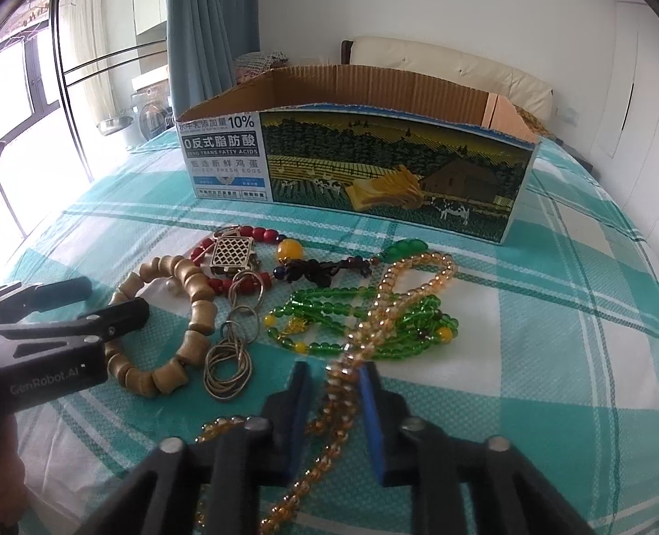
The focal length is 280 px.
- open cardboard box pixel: (362,160)
